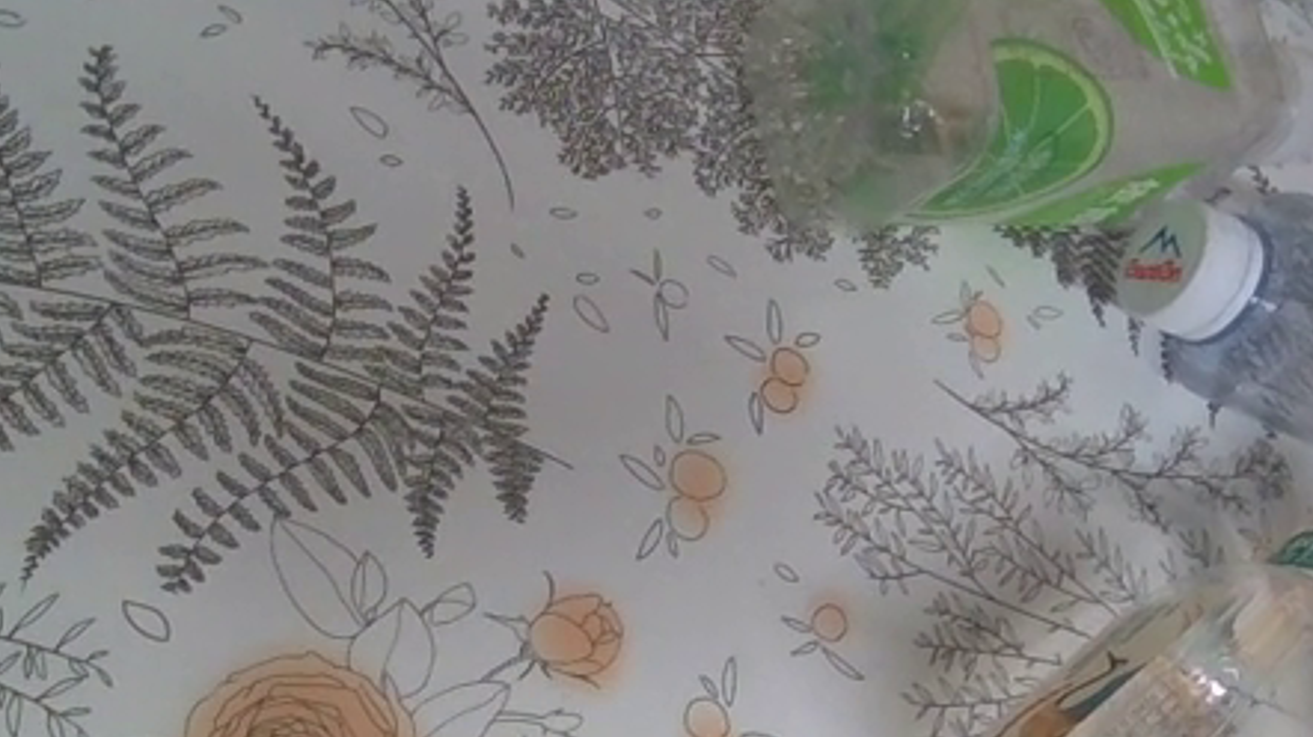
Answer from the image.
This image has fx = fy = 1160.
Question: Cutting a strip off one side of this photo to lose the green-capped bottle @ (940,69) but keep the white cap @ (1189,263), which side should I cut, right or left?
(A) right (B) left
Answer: B

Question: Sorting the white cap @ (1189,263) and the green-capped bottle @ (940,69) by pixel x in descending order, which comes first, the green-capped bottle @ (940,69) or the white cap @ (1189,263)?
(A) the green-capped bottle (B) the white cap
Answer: B

